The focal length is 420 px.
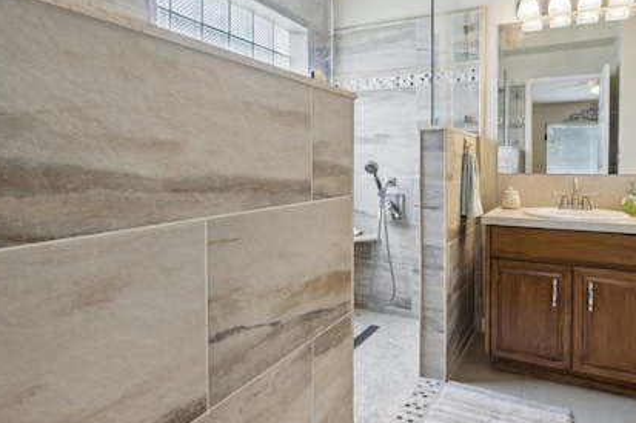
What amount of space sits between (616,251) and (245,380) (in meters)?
1.94

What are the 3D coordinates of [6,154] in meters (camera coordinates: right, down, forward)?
(-0.26, -0.05, 0.37)

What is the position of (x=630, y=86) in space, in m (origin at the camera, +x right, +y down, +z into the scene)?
(1.80, -0.72, 2.21)

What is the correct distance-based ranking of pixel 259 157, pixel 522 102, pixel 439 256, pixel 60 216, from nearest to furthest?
pixel 60 216 → pixel 259 157 → pixel 439 256 → pixel 522 102

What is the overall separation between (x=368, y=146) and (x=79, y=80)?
9.29 ft

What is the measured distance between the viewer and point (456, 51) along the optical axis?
2.64 m

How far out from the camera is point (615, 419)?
5.91ft

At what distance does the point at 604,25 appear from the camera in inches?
88.3

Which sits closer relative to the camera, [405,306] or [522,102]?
[522,102]

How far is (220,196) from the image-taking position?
1.91 ft

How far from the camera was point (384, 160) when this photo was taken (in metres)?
3.10

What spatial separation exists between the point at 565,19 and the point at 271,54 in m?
2.42

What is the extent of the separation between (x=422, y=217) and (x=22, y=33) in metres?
1.96

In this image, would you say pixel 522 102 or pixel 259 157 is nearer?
pixel 259 157

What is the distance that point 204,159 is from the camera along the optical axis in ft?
1.81

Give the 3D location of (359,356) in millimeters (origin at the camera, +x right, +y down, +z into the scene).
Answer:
(262, 854, 2536)

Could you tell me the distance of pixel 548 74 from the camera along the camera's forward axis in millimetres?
2433

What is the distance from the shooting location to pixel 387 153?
3.09 meters

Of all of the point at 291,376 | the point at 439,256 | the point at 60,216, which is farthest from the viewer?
the point at 439,256

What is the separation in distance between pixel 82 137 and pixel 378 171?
280 cm

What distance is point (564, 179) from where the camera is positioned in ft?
8.02

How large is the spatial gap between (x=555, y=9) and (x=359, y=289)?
92.2 inches

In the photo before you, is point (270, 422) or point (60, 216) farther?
point (270, 422)
